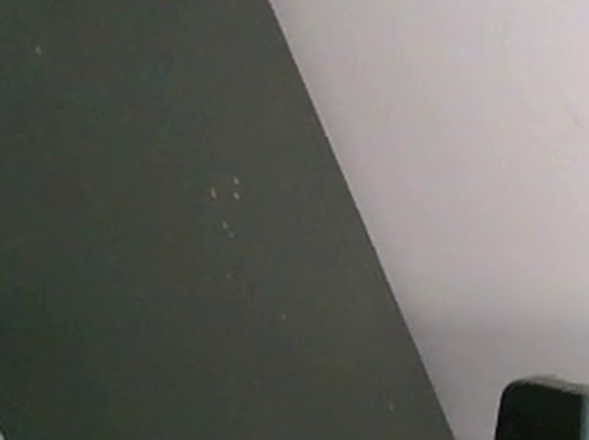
<question>Looking at this photo, is pixel 523,220 or pixel 140,416 farther from where the picture was taken?</question>
<answer>pixel 523,220</answer>
<question>how far away is pixel 256,235 from the camera in this shot
I need it in cm. A rough figure will do.</question>
<answer>57cm</answer>
<question>What's the depth of pixel 423,297 in this frame, in cm? A rough figure will do.</question>
<answer>82cm</answer>
<question>I'd like the distance from the camera to pixel 398,363. I need it in cm. A rough figure will do.</question>
<answer>69cm</answer>
<question>What's the depth of pixel 215,174 in this frame, in cm? A rough figure will do.</question>
<answer>56cm</answer>
<question>Quick sanity check: pixel 160,78 more than 80cm out from the camera? (Y/N)</question>
<answer>N</answer>
<question>Please compute the straight-line distance between pixel 140,416 and pixel 256,235. I need it in cm. A rough figure will do.</question>
<answer>21cm</answer>
